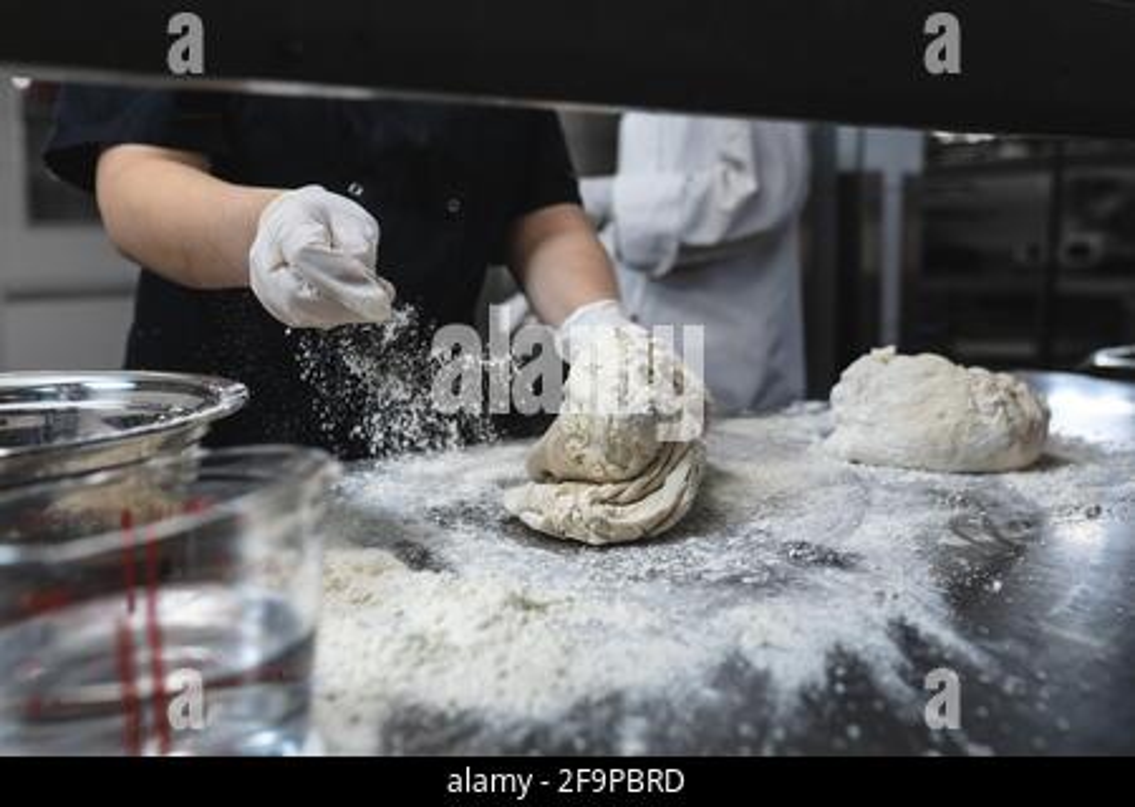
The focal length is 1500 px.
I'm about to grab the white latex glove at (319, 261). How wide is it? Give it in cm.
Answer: 10.8
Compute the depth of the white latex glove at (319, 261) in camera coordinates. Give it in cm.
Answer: 113.4
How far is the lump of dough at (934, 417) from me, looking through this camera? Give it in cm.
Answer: 132.1
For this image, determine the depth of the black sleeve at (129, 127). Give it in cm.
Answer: 134.6
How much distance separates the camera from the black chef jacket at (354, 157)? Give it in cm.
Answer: 143.9
